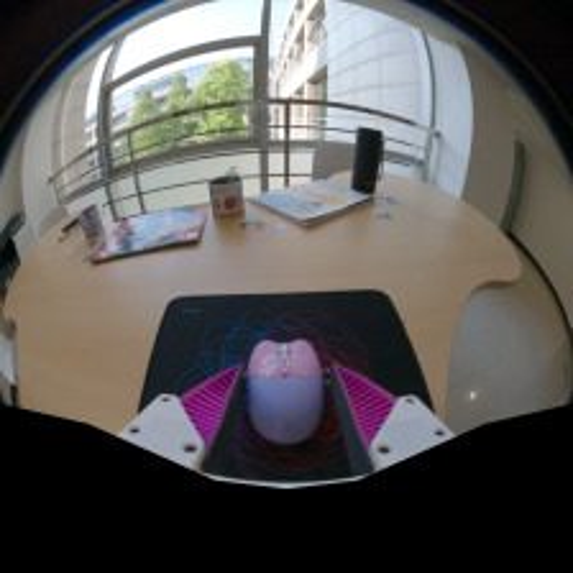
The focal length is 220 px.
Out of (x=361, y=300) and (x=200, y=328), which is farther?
(x=361, y=300)

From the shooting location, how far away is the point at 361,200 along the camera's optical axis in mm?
537

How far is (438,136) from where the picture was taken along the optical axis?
4.273 ft

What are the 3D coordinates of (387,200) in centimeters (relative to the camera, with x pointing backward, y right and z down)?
(-59.1, 30.2, -25.6)

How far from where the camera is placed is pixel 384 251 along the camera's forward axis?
377mm

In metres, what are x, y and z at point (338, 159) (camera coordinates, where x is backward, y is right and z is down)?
(-1.188, 0.318, -0.769)

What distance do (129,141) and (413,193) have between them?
2.015m

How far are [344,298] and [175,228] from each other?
368mm

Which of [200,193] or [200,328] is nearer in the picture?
[200,328]

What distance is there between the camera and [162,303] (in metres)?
0.276

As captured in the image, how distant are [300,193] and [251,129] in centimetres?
133.5

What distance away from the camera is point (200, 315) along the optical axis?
25.9cm

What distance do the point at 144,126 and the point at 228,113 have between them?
726 mm

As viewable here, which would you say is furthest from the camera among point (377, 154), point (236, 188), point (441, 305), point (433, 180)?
point (433, 180)

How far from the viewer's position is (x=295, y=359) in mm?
180

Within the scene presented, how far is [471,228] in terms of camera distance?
1.725 feet

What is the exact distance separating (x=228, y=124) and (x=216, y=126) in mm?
103

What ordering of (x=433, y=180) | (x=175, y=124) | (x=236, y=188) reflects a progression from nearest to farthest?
(x=236, y=188) → (x=175, y=124) → (x=433, y=180)

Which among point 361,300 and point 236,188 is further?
point 236,188

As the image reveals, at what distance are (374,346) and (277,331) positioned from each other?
0.363 feet

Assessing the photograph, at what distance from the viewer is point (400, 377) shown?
0.654 ft

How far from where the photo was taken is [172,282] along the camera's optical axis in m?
0.307

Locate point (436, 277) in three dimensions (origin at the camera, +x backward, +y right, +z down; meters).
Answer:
(-0.327, 0.260, -0.014)
